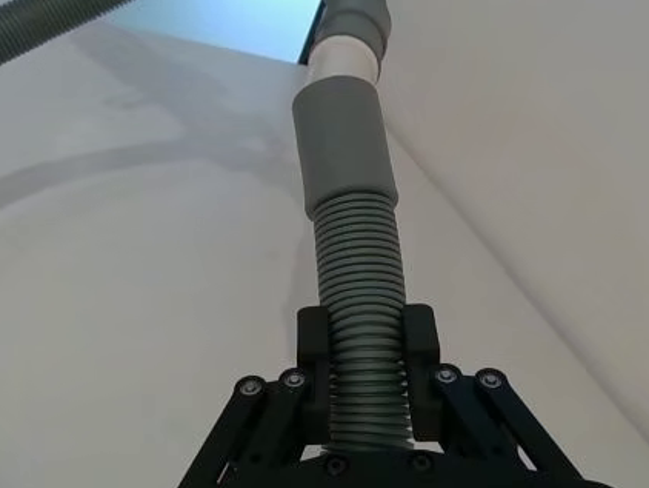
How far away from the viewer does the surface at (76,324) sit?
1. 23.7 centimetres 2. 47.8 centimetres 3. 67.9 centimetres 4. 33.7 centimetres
4
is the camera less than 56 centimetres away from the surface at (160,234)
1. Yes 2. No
1
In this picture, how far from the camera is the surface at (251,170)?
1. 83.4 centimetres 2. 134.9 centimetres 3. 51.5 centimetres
3
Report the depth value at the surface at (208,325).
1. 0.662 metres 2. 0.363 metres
2
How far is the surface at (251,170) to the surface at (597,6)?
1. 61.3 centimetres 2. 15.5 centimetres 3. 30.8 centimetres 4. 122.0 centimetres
3
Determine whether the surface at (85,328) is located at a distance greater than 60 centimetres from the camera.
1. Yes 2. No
2
